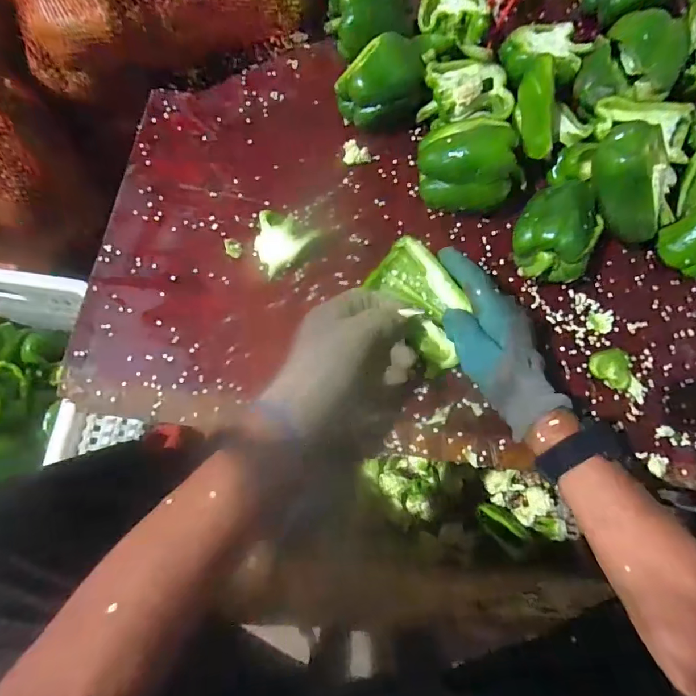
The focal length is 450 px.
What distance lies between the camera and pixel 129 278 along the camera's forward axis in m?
0.449

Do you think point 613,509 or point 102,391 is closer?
point 613,509

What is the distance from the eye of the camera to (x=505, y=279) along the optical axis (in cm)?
46.6

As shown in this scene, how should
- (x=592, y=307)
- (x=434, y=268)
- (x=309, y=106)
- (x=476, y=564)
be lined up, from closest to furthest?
(x=434, y=268) < (x=592, y=307) < (x=309, y=106) < (x=476, y=564)

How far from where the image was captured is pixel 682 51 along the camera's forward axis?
480 millimetres

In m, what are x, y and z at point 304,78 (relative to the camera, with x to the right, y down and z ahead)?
(-0.051, -0.317, 0.526)

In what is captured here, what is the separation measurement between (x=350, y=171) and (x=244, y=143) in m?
0.123

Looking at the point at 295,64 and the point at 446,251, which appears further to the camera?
the point at 295,64

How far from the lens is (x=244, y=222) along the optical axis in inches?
18.64

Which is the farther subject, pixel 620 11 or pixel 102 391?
pixel 620 11

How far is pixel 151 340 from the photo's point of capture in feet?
1.425

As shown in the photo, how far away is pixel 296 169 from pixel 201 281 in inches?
6.46

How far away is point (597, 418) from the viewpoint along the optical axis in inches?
17.17

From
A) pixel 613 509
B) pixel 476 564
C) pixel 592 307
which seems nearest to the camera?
pixel 613 509

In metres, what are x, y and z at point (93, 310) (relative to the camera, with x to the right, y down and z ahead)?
(-0.249, -0.036, 0.437)

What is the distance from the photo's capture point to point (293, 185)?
48.8cm

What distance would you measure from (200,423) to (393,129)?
383 mm

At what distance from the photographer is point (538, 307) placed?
46.2cm

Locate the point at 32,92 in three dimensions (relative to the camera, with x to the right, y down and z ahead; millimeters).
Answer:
(-358, -290, 507)

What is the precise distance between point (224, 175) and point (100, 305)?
0.187 meters

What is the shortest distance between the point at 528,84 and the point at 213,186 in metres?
0.346

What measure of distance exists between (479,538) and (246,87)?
2.308 ft

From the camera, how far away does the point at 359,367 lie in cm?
38.5
